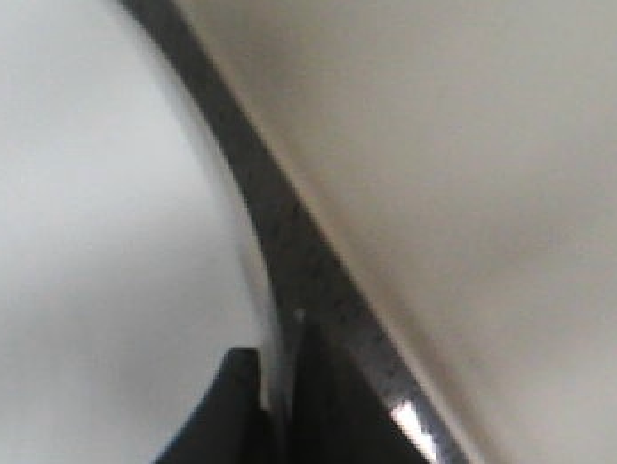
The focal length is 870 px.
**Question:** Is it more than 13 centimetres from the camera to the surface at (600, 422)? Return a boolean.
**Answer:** true

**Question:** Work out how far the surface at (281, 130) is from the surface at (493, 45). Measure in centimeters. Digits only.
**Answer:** 5.8

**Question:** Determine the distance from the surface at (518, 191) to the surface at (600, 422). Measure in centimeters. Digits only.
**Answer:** 6.1

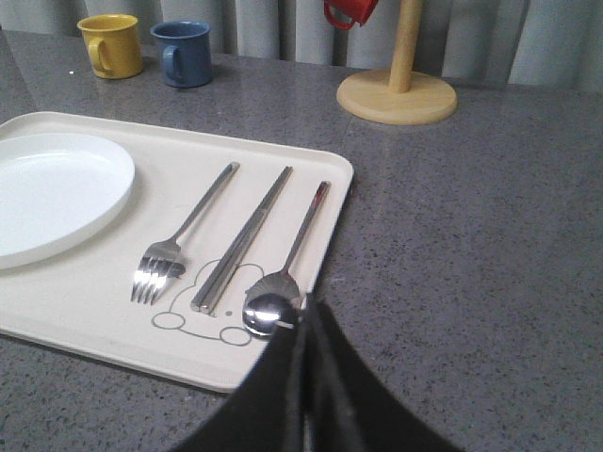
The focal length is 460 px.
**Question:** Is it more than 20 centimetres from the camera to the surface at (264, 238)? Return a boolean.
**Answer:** true

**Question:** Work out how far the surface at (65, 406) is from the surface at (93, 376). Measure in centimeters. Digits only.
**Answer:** 2.1

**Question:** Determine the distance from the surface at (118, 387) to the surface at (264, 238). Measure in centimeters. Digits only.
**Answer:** 15.0

